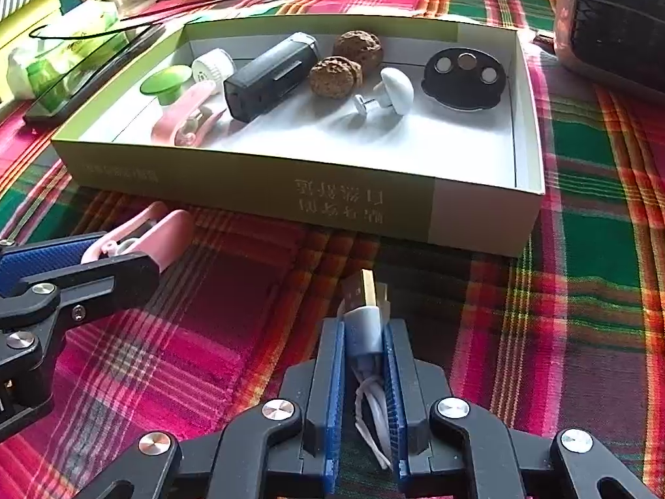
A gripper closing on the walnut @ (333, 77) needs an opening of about 3.0 cm.
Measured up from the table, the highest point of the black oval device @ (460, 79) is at 3.0 cm.
